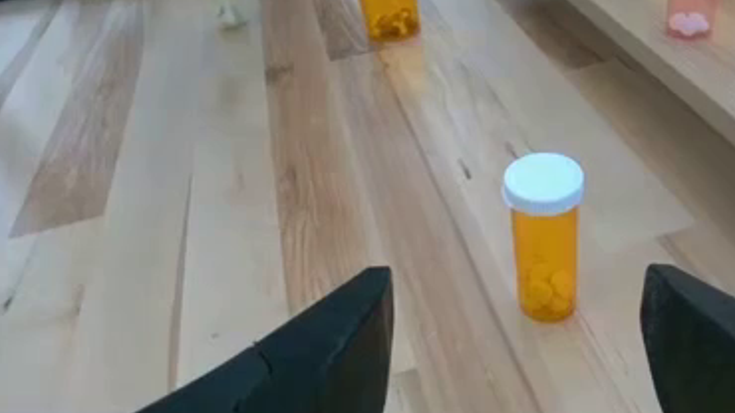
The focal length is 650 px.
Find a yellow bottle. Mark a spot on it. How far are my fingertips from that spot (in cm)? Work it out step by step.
Where the fingertips would meet: pixel (525, 295), depth ≈ 10.9 cm
Yellow bottle: pixel (543, 183), depth ≈ 21.4 cm
Forward = object depth − fingertip depth = 21.4 − 10.9 = 10.5 cm
Right of the fingertips ≈ 1.6 cm
Down from the fingertips ≈ -1.9 cm
Distance = √(forward² + right² + down²) = √(10.5² + 1.6² + (-1.9)²) = 10.8 cm
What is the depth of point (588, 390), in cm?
22.0
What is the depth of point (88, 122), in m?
0.406
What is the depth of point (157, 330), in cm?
26.2
